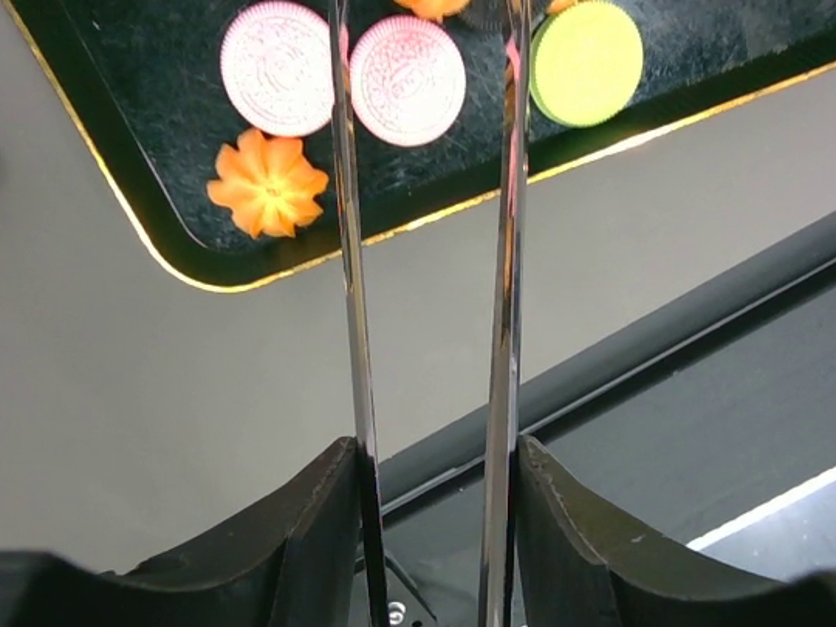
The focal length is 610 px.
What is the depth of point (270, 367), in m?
0.285
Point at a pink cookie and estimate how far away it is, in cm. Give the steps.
Position in the image: (409, 70)
Edges: (352, 81), (465, 81)
Size in pixels = 465 - 352 = 113 px
True size: about 4.3 cm
Depth = focal length * true size / size in pixels = 610 * 4.3 / 113 = 23.2 cm
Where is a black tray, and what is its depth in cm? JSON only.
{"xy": [133, 70], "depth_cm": 21.9}
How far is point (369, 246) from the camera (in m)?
0.265
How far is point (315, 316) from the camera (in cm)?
27.7
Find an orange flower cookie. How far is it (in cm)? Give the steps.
Position in the image: (271, 185)
Edges: (233, 147), (310, 224)
Size in pixels = sqrt((310 - 233)^2 + (224 - 147)^2) = 109 px
True size: about 4.1 cm
Depth = focal length * true size / size in pixels = 610 * 4.1 / 109 = 22.9 cm
